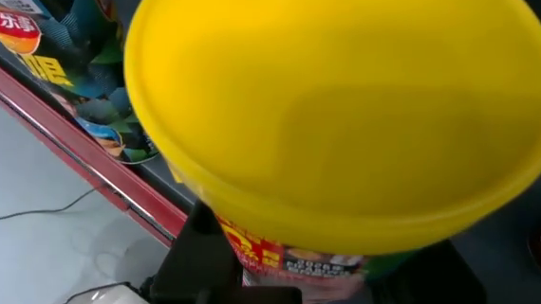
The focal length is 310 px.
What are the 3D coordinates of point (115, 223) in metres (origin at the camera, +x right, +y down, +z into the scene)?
(-0.558, 0.261, 1.123)

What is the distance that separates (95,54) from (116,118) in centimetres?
5.8

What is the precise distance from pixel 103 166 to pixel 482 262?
351 mm

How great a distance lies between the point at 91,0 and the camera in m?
0.167

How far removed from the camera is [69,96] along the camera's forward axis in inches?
8.11

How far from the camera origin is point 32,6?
152 millimetres

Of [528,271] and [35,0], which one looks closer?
[35,0]

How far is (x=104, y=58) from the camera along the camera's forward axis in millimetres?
192

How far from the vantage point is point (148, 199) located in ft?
0.922

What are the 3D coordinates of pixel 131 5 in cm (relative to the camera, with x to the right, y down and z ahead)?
(-17.8, -19.0, 40.0)

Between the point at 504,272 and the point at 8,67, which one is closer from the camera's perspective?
the point at 504,272

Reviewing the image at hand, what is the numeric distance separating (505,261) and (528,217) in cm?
5.4

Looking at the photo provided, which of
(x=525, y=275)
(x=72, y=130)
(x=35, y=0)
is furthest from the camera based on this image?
(x=72, y=130)

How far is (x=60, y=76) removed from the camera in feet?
0.624

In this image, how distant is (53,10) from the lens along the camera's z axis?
0.516ft

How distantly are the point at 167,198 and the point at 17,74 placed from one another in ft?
0.781

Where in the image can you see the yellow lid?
(341, 105)

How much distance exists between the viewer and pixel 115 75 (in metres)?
0.205
